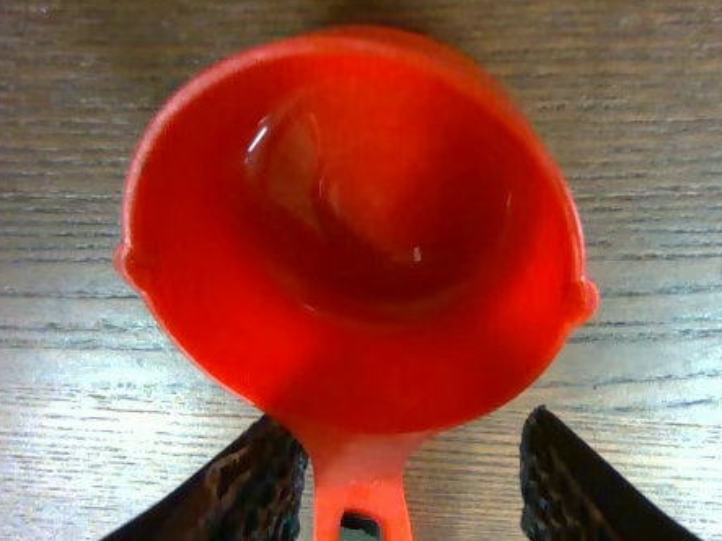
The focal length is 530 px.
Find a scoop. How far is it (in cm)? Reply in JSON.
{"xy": [351, 250], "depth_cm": 9.5}
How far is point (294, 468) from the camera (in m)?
0.09
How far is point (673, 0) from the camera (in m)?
0.08
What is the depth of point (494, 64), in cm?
8.6
